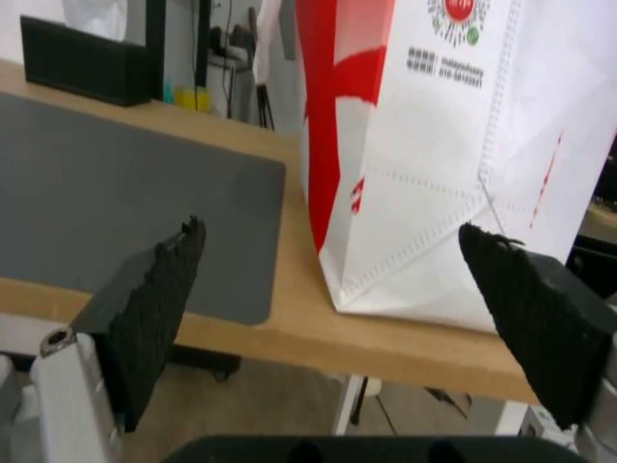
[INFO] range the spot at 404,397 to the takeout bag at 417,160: 1313 mm
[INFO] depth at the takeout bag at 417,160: 234 mm
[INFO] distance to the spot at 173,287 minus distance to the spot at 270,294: -178 mm
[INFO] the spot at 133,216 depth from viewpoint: 325 mm
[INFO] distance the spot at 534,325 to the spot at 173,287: 105 mm
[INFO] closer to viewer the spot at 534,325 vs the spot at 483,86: The spot at 534,325
